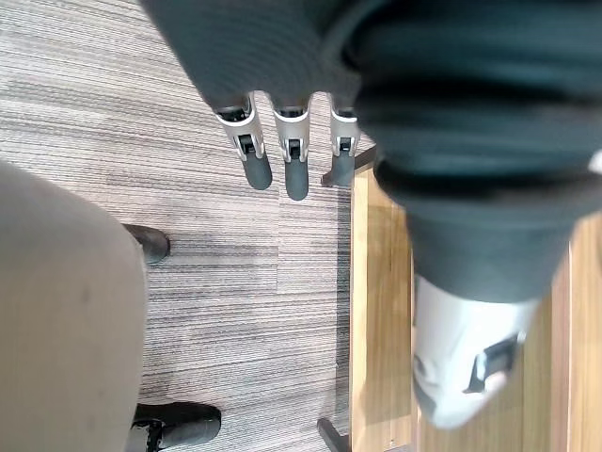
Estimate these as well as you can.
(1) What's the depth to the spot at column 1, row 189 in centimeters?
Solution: Depth: 11.4 cm.
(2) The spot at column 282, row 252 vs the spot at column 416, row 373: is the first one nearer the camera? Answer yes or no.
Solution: No
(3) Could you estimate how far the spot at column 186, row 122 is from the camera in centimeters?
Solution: Depth: 52.5 cm.
